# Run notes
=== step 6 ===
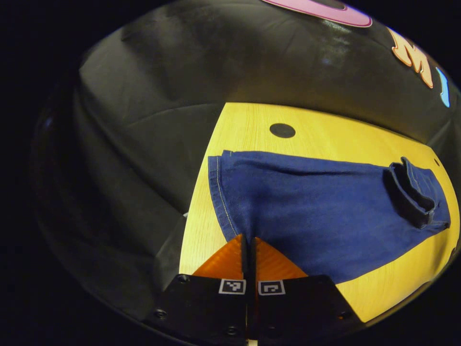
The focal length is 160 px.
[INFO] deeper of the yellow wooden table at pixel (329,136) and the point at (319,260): the yellow wooden table at pixel (329,136)
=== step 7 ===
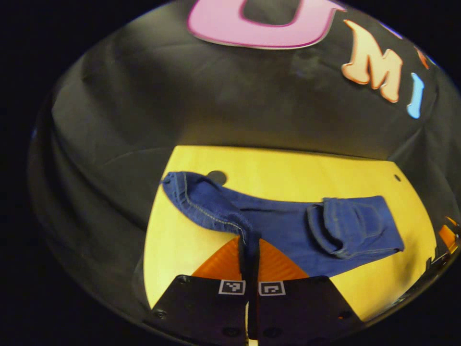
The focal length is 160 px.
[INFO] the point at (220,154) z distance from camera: 43 cm
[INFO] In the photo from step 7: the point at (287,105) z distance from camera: 31 cm
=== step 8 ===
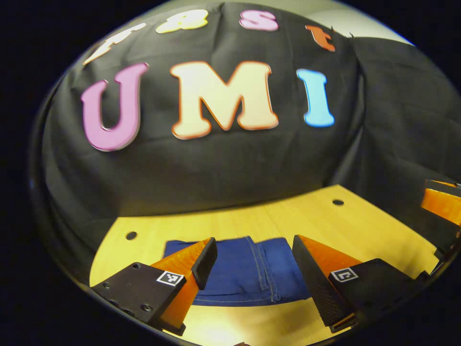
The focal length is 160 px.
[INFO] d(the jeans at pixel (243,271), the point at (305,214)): 25 cm
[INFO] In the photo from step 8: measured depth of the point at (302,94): 32 cm
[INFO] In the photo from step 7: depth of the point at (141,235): 58 cm
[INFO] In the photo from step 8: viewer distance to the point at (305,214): 38 cm
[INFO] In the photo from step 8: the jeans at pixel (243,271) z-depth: 24 cm
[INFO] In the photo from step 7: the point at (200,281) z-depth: 7 cm
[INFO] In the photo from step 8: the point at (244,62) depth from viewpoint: 26 cm
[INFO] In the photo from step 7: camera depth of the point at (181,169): 39 cm
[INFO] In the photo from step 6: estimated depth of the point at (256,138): 28 cm
